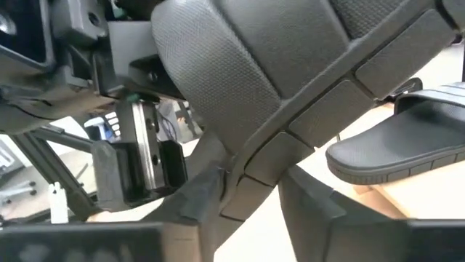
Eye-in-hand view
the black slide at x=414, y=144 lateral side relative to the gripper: right
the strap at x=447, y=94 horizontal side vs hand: right
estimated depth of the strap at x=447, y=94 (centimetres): 28.9
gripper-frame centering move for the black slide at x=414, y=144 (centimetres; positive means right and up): 21.2, -6.1
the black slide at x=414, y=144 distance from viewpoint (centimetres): 28.4
